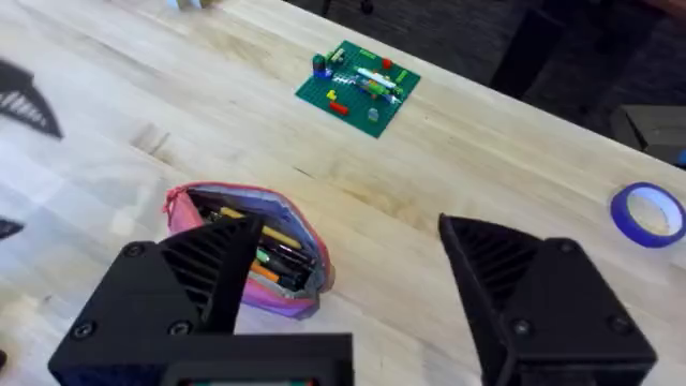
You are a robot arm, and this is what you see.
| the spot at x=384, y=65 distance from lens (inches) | 27.4 |
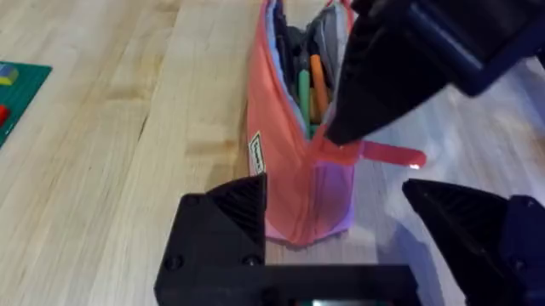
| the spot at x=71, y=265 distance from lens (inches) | 9.1 |
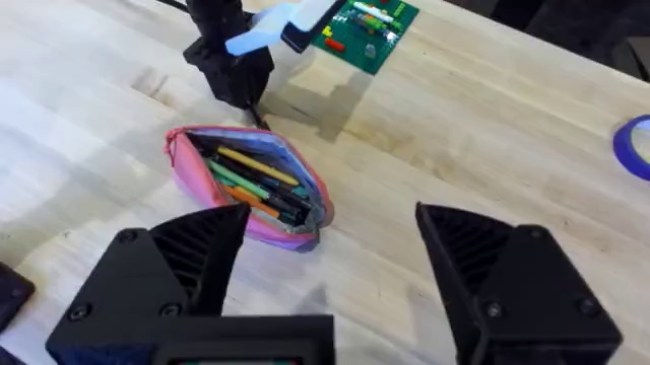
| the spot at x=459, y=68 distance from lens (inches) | 23.4 |
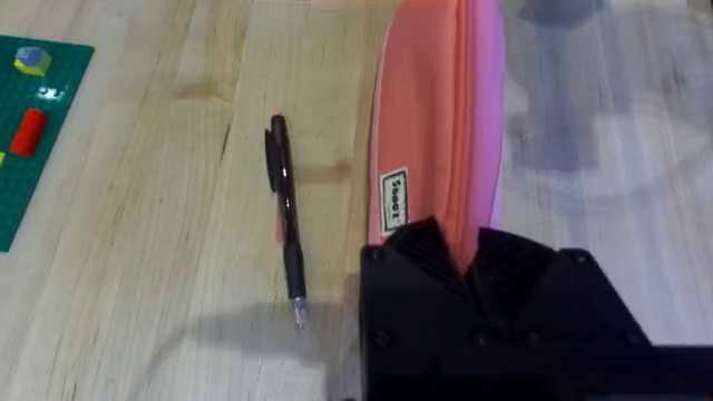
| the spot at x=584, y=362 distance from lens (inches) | 4.0 |
